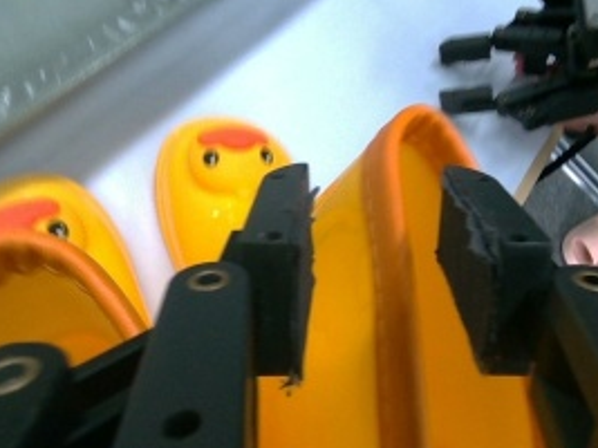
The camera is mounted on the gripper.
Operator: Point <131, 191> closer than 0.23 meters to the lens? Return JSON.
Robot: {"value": false}
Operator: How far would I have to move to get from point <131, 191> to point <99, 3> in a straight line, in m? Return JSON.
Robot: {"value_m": 0.123}
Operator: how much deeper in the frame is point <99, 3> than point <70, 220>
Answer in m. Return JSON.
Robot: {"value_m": 0.080}
